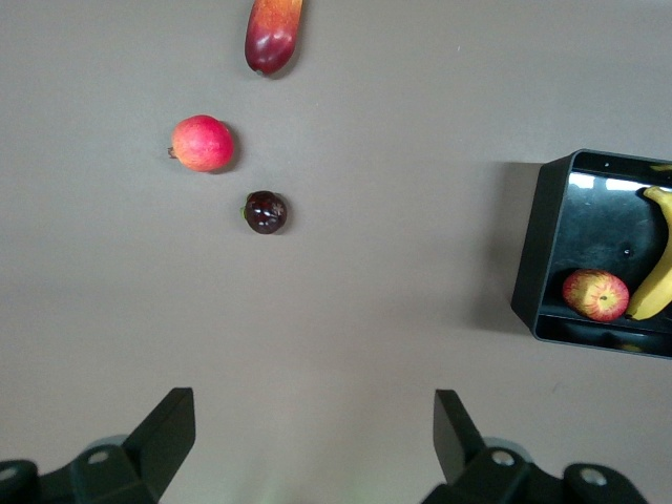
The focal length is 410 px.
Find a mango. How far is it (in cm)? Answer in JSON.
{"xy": [271, 32], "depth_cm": 51.7}
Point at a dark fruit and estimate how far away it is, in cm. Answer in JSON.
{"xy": [265, 212], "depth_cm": 55.7}
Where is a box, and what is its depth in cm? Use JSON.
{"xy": [536, 252], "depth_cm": 55.3}
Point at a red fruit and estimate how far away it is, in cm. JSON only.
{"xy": [202, 143], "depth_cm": 53.5}
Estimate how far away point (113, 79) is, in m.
0.58
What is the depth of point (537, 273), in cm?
53.8
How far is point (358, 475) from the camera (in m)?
0.67
